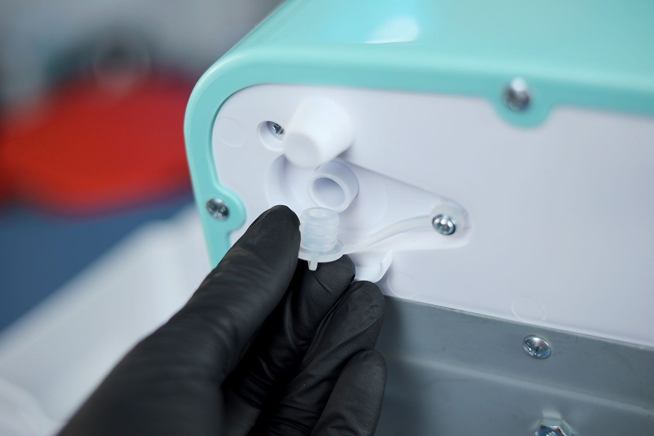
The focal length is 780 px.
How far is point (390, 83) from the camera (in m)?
0.254
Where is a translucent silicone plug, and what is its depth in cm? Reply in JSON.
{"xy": [329, 241], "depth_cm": 28.2}
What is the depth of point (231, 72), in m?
0.274
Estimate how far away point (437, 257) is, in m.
0.284
